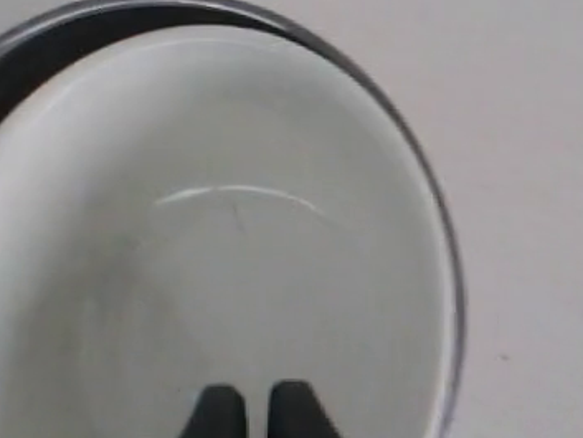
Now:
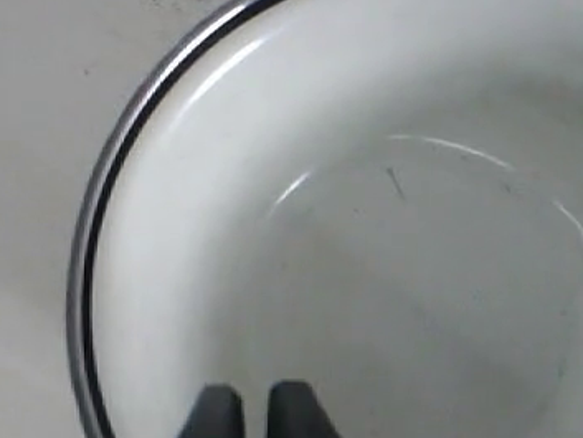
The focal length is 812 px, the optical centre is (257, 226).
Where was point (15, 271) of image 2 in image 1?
out of view
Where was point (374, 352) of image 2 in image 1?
[180, 366]
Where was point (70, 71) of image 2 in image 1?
out of view
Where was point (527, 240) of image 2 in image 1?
[300, 244]
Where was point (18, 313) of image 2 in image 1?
out of view
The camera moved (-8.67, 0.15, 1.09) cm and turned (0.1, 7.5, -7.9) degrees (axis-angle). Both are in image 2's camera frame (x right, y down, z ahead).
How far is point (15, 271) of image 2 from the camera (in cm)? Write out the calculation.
Same point in image 1: out of view, so can't triangulate
Depth by eye ≈ 24.1 cm
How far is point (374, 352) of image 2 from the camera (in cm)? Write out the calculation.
Same point in image 1: (180, 366)
Lens distortion: small
Without the rotation = (180, 366) rotated by (-0.1, -7.5, 7.9) degrees = (52, 351)
Shift in x = 52 - 374 = -322 px
Pixels from centre = 52 - 257 = -205 px
Depth = (focal length * move right - pixels from centre * move ahead) / shift = (812 * (-8.67) - (-205) * 1.09) / (-322) = (-7040.04 - (-223.45)) / (-322) = -6816.59 / (-322) = 21.2 cm
